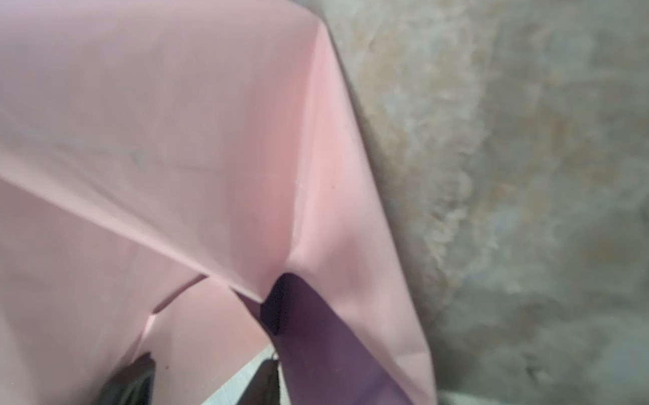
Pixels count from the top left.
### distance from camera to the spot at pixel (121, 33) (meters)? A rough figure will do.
0.06m

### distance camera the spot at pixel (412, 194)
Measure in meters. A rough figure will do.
0.07m

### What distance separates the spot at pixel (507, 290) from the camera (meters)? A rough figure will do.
0.06m

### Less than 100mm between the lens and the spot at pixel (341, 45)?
yes

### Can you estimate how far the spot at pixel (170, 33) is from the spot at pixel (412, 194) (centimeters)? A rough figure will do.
6cm

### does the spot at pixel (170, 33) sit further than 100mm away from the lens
no

